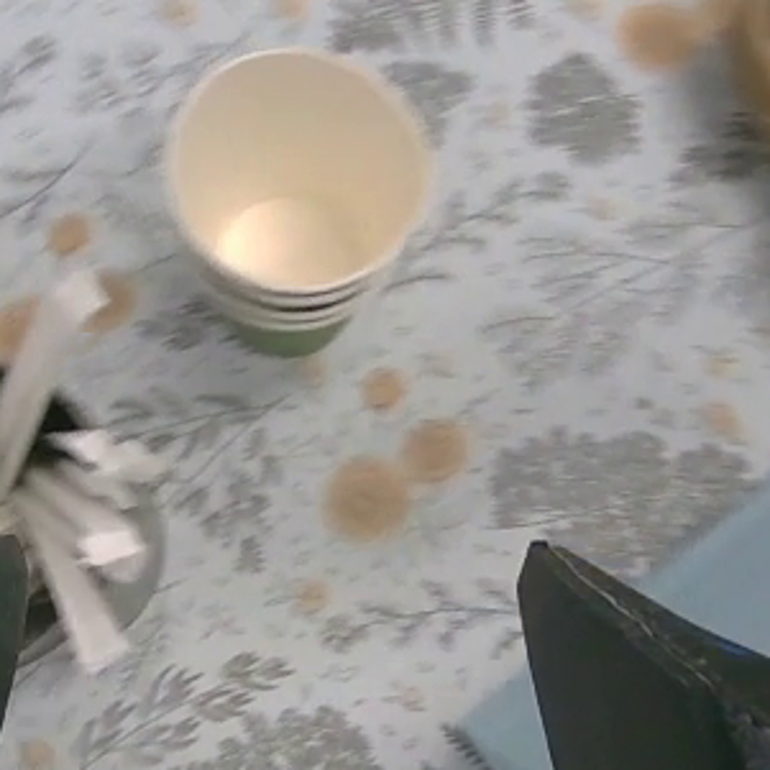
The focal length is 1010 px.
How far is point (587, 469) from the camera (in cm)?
48.4
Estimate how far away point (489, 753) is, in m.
0.463
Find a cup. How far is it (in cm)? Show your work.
Pixel: (298, 159)
Edges: (184, 107), (387, 267)
Size in pixels = √((387 - 184)² + (267 - 107)²) = 258 px
True size ≈ 8.8 cm
Distance = focal length × true size / size in pixels = 1010 × 8.8 / 258 = 34.4 cm
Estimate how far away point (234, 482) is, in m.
0.481
